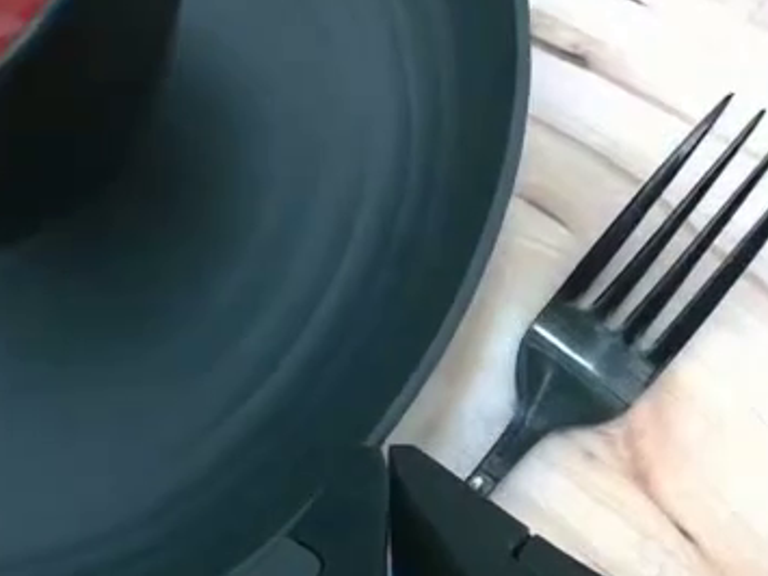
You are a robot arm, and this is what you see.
<question>What move in the plane at right angles to the fingers makes the tool tip face the blue-handled fork seen at <641, 263> head-on? Give it in inches. Leave out the unit. Count right and down as positive.</question>
<answer>(2.2, -0.9)</answer>
<question>How far is the blue-handled fork seen at <641, 263> in front of your fingers, counting only the gripper's forward direction? Give it in inches. Leave out the unit.</question>
<answer>1.8</answer>
